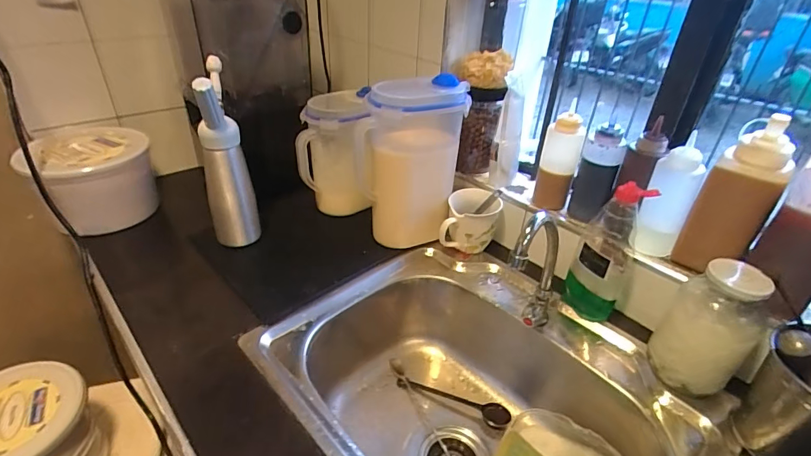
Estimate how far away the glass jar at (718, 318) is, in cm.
54.5
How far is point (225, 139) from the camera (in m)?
0.68
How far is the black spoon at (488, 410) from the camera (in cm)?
73.4
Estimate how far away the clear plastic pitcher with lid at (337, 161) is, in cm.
83.4
